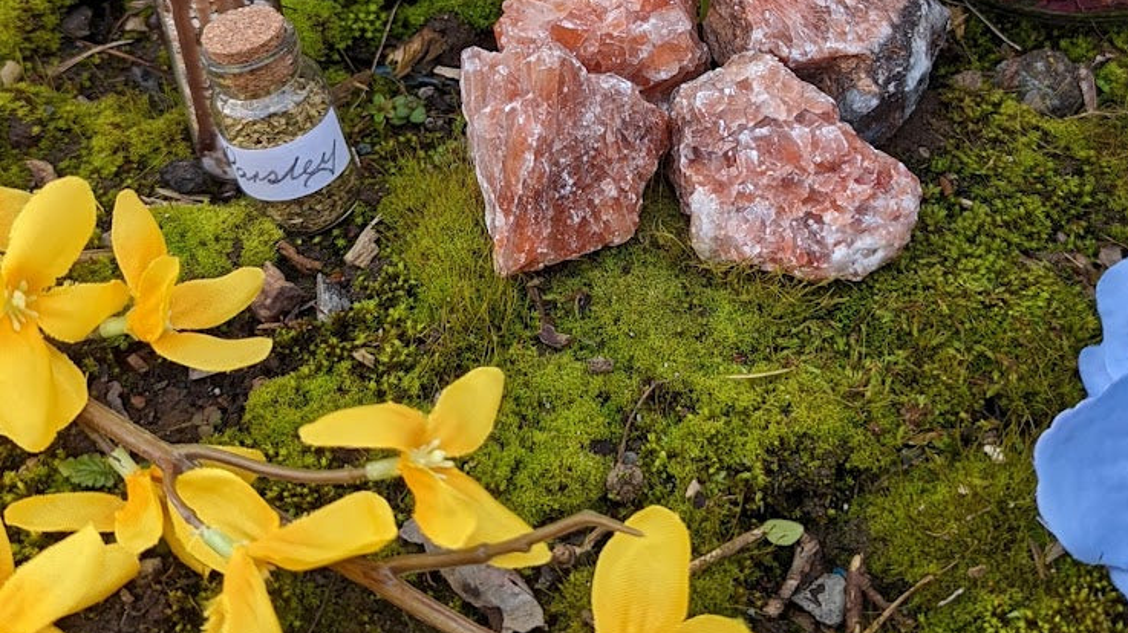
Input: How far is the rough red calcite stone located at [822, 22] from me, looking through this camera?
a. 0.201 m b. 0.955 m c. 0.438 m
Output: c
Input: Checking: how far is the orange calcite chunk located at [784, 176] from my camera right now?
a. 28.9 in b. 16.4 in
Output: b
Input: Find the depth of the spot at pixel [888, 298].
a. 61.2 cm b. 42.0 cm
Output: b
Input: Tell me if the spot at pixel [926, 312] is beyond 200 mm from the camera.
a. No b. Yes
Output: b
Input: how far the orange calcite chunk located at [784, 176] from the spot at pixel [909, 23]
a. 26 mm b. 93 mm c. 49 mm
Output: c
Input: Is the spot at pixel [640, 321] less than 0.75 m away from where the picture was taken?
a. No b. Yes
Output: b
